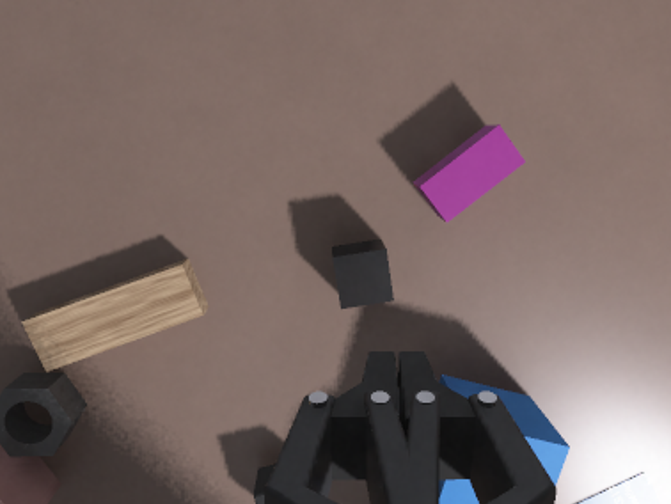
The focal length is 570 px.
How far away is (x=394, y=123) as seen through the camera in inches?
12.13

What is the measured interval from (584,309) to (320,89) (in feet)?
0.655

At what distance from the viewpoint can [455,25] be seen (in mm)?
298

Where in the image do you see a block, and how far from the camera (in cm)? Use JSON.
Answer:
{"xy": [469, 171], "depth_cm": 29.0}

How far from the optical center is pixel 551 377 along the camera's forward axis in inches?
13.44

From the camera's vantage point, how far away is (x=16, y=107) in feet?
0.993

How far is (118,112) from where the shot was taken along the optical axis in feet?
0.998

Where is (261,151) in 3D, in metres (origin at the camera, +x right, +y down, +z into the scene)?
(-0.039, -0.055, 0.310)

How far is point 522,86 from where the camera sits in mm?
305

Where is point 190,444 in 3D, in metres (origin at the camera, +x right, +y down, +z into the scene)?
(-0.083, 0.112, 0.344)

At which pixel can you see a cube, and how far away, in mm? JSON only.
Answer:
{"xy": [363, 274], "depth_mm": 296}

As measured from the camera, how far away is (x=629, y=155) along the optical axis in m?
0.314

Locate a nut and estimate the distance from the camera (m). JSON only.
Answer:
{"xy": [29, 432], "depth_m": 0.329}

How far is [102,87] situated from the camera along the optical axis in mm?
301
